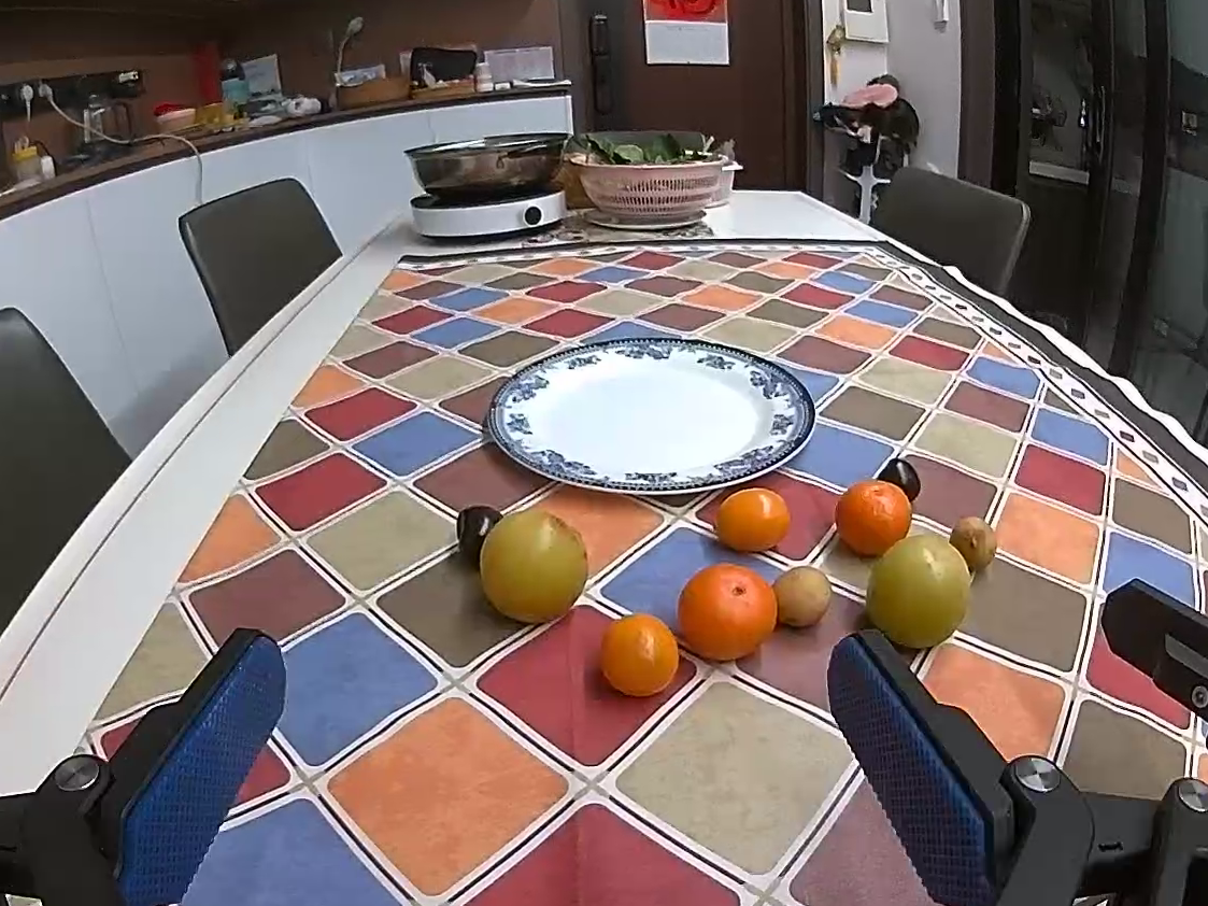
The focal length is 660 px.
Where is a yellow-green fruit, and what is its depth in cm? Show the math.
Position in the image: (530, 558)
Endpoints: (501, 613), (562, 521)
Apparent span = √((562 - 501)² + (613 - 521)²) = 110 px
True span ≈ 4.8 cm
Depth = focal length · true span / apparent span = 660 · 4.8 / 110 = 28.8 cm
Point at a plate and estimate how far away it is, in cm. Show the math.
Position in the image: (626, 412)
Endpoints: (487, 415), (814, 415)
Apparent span = 814 - 487 = 327 px
True span ≈ 21.9 cm
Depth = focal length · true span / apparent span = 660 · 21.9 / 327 = 44.2 cm
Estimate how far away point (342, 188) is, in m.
2.024
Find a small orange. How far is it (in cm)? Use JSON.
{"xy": [727, 607], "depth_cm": 25.1}
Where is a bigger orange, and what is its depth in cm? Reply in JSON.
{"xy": [871, 520], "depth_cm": 29.6}
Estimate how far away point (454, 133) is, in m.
1.966
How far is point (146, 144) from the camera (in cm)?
131.9
